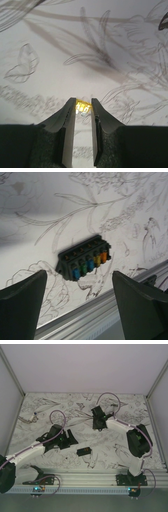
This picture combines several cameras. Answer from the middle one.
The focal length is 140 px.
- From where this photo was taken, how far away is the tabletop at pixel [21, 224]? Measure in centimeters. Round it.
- roughly 16 centimeters
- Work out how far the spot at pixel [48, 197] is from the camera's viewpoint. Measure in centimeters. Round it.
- roughly 18 centimeters
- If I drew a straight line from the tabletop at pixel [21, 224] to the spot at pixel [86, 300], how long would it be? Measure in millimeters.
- roughly 222 millimeters
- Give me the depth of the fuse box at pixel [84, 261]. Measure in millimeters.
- roughly 219 millimeters
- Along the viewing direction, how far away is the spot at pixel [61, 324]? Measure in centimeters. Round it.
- roughly 29 centimeters
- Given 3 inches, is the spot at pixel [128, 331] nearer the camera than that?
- no
